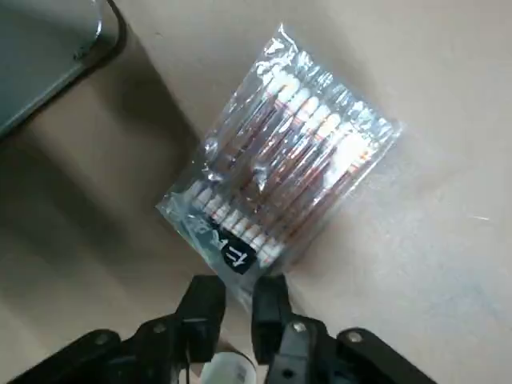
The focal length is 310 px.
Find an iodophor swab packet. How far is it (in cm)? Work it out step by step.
Position in the image: (279, 168)
Edges: (195, 249), (339, 82)
Apparent size = √((339 - 195)² + (249 - 82)²) = 221 px
True size ≈ 11.1 cm
Depth = focal length × true size / apparent size = 310 × 11.1 / 221 = 15.6 cm
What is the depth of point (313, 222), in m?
0.159
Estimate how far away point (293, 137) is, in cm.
15.0
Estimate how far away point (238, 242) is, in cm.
16.3
